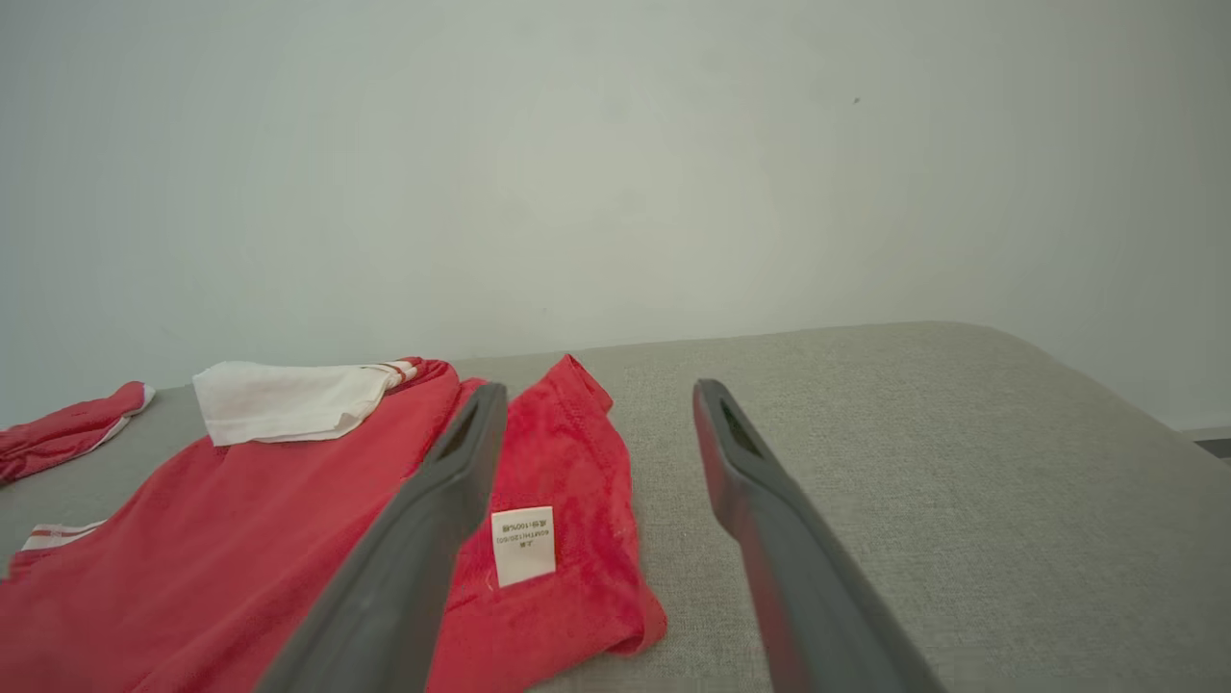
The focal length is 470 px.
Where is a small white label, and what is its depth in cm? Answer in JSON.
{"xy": [523, 527], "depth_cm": 20.9}
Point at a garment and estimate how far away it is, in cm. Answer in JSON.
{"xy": [266, 402], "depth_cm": 33.3}
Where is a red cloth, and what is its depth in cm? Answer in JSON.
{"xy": [87, 426], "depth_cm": 42.2}
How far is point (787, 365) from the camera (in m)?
0.40
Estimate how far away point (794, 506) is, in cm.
8.1
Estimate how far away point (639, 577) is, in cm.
19.9
